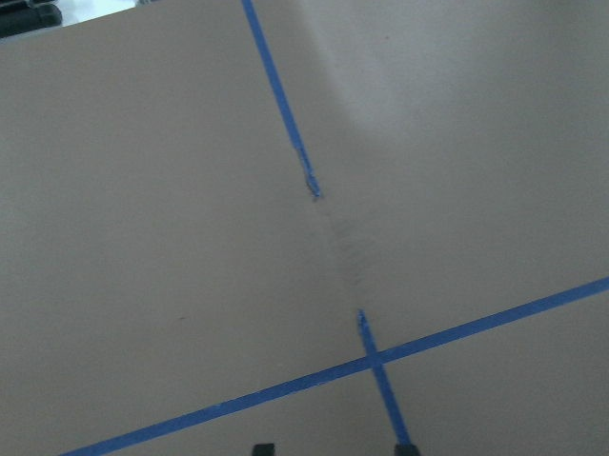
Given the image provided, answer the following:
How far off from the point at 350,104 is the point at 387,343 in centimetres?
22.3

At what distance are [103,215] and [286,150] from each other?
177mm

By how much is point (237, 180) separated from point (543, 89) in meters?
0.303

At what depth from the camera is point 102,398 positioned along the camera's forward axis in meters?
0.363

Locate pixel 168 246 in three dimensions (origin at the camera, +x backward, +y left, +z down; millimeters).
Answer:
(-394, 121, 16)

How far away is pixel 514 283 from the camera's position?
376 millimetres

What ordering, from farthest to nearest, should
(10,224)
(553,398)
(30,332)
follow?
1. (10,224)
2. (30,332)
3. (553,398)

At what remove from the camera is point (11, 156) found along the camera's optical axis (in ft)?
1.379

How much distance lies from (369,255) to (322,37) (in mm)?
226

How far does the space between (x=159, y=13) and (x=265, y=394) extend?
1.271 ft

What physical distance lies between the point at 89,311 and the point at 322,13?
1.187 ft

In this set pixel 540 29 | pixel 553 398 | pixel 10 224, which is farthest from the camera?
pixel 540 29

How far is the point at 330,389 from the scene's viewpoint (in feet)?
1.177

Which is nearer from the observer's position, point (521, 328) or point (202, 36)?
point (521, 328)

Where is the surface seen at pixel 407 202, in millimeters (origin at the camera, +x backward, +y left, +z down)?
(-397, -92, -23)

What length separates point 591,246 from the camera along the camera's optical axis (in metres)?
0.383

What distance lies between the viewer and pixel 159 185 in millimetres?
409

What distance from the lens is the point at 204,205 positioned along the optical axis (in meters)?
0.402

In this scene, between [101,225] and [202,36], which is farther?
[202,36]

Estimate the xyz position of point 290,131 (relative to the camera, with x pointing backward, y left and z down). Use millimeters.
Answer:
(-419, 13, -91)

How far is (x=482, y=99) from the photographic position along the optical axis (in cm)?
42.2

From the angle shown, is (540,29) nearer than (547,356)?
No

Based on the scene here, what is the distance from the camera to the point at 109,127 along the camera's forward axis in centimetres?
42.5
